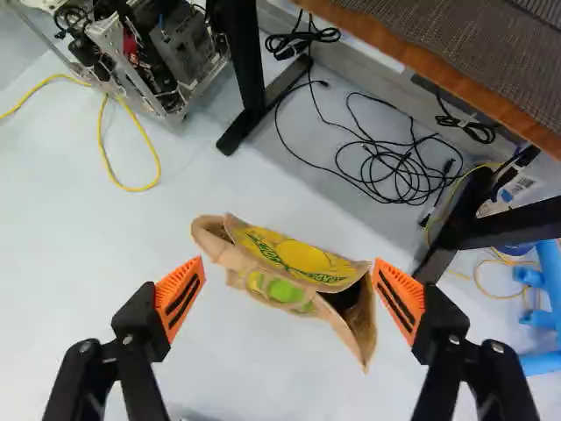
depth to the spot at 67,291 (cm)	72.3
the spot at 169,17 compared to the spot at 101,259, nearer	spot at 169,17
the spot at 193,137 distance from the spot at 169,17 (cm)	37.6
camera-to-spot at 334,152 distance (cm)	87.1
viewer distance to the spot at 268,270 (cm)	47.3
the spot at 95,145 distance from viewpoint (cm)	85.6
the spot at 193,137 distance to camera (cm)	87.3
